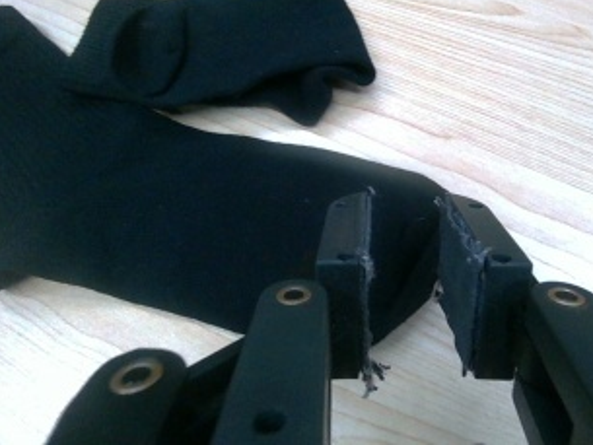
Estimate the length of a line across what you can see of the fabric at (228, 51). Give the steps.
Real size ≈ 13.8 cm
Edges: (76, 51), (366, 51)
Size in the image = 366 − 76 = 290 px
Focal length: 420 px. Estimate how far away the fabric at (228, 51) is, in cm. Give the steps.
Distance from the camera = focal length × real size ÷ size in the image = 420 × 13.8 ÷ 290 = 20.0 cm
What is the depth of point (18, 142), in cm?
18.7
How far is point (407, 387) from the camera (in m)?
0.143
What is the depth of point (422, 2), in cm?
23.0
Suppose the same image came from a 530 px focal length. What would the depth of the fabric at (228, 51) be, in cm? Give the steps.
Distance from the camera = focal length × real size ÷ size in the image = 530 × 13.8 ÷ 290 = 25.2 cm
